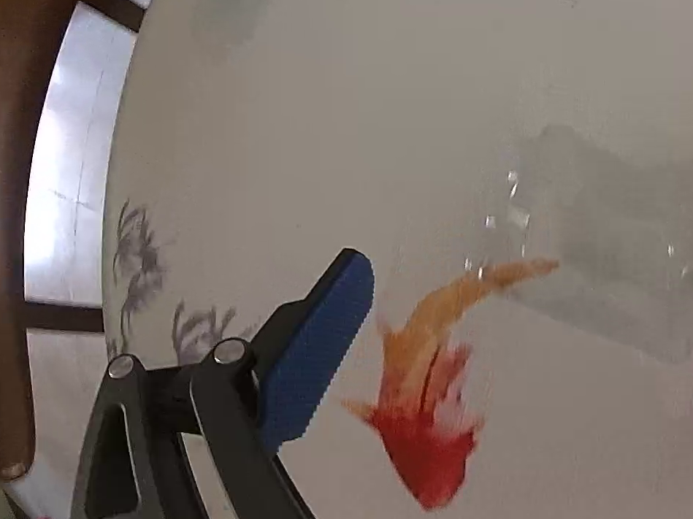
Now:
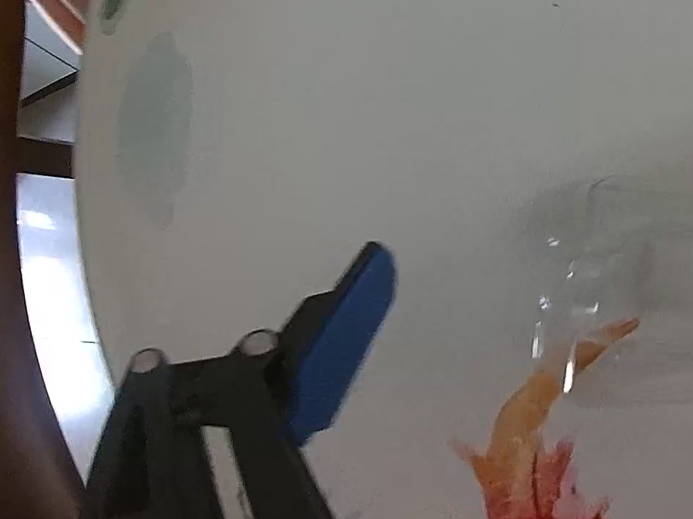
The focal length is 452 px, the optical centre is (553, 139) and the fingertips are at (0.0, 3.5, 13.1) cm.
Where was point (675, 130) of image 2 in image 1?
[634, 123]
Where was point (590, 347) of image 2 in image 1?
[515, 269]
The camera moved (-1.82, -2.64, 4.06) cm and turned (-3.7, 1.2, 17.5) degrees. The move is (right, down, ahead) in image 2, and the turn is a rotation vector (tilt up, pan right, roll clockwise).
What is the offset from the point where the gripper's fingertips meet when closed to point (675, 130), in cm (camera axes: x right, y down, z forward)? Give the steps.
Same point in image 1: (634, 123)
Lens distortion: small
With the camera's turn undone = (634, 123) rotated by (3.7, -1.2, -17.5) degrees = (612, 72)
Shift in x = 612 - 675 = -63 px
Pixels from centre = 612 - 553 = 59 px
Depth = (focal length * move right - pixels from centre * move ahead) / shift = (452 * (-1.82) - 59 * 4.06) / (-63) = (-822.64 - 239.54) / (-63) = -1062.18 / (-63) = 16.9 cm
Right of the camera = (x - centre x) * depth / focal length = (675 - 553) * 16.9 / 452 = 4.6 cm
Down from the camera = (y - centre y) * depth / focal length = (130 - 139) * 16.9 / 452 = -0.3 cm
From the fingertips = (right, down, depth) - fingertips = (4.6, -0.3, 16.9) - (0.0, 3.5, 13.1) = (4.6, -3.8, 3.8) cm
Between the fingers? no
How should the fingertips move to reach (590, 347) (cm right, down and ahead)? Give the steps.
Same point in image 1: (515, 269)
Lens distortion: too large to triangulate
Depth: about 14.5 cm
Right of the camera: about 1.3 cm
Down from the camera: about 7.2 cm
From the fingertips = (right, down, depth) - fingertips = (1.3, 7.2, 14.5) - (0.0, 3.5, 13.1) = (1.3, 3.7, 1.4) cm
Between the fingers? no
